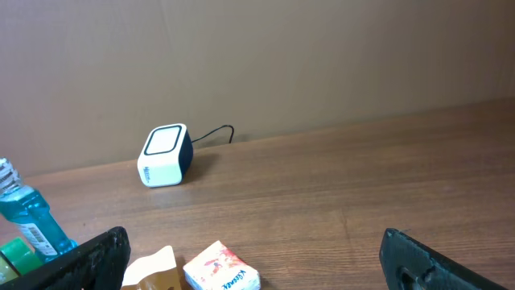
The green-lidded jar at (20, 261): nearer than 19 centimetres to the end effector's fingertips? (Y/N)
N
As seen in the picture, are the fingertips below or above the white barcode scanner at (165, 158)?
Below
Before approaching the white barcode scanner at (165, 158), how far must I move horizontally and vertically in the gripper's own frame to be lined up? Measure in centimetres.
Left by 17.6 centimetres and down by 16.2 centimetres
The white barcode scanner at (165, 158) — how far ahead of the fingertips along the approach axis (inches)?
About 14.7 inches
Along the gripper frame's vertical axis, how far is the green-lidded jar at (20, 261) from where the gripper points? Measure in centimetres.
Down by 19.8 centimetres
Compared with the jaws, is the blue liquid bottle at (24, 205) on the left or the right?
Left
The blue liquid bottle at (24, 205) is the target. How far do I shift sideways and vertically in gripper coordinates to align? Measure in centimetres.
Left by 27.4 centimetres and down by 12.2 centimetres
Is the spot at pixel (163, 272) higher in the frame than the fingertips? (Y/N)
N
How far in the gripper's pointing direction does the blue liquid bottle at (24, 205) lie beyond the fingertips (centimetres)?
About 17.5 centimetres
